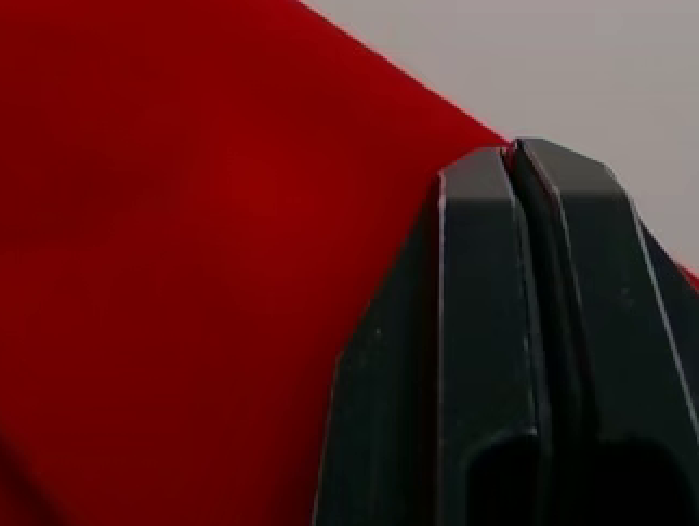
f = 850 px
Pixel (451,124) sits 4 inches from the camera.
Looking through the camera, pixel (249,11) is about 4 inches away.
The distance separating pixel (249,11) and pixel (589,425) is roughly 3 inches.
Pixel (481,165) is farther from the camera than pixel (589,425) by 1 inch.
